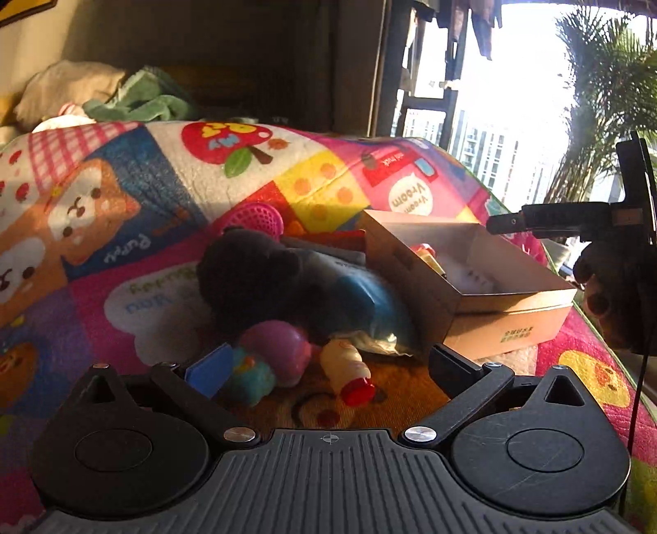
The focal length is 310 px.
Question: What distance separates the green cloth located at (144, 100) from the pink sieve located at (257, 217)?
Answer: 27.0 inches or so.

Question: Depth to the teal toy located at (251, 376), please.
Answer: Maybe 6.5 inches.

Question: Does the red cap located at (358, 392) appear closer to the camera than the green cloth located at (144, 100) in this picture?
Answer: Yep.

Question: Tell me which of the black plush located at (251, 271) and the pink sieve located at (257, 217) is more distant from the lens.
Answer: It's the pink sieve.

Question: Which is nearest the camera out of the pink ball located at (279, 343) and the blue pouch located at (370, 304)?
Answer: Going with the pink ball.

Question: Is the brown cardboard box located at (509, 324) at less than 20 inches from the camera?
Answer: Yep.

